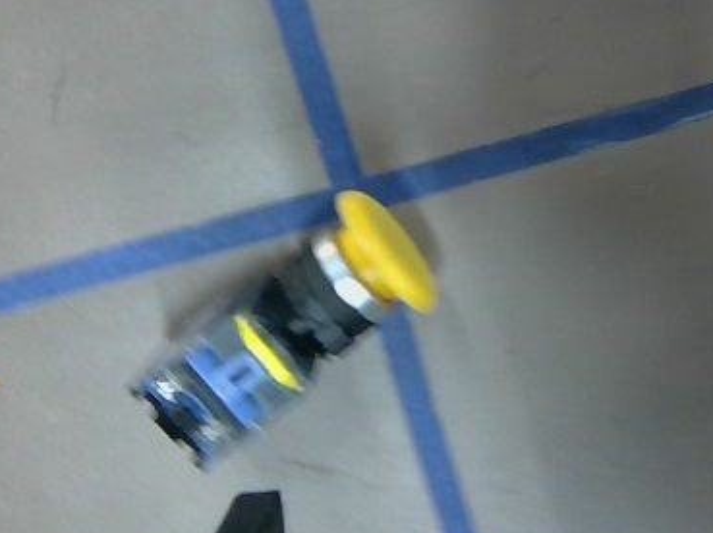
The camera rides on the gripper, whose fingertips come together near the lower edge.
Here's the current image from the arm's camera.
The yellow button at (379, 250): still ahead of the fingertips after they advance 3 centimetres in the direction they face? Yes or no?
Yes.
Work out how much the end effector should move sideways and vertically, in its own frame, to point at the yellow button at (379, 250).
3.8 centimetres left; 3.4 centimetres up.
